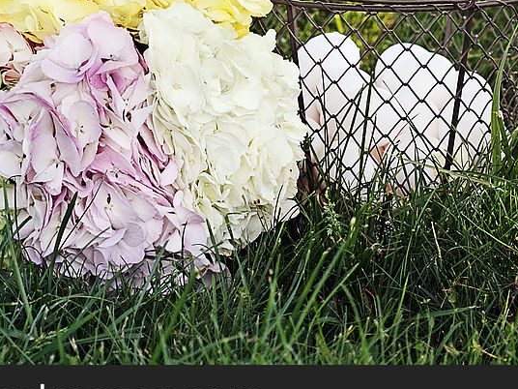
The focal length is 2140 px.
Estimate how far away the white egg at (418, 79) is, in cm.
149.3
